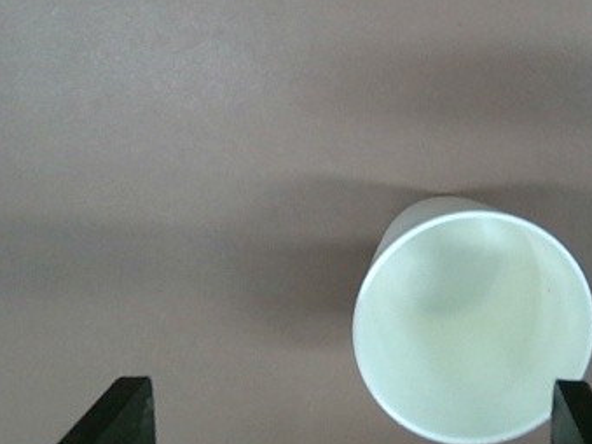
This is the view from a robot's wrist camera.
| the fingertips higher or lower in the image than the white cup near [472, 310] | Lower. |
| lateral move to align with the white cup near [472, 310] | 4 centimeters to the right. |
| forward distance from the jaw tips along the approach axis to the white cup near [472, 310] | 13 centimeters. |
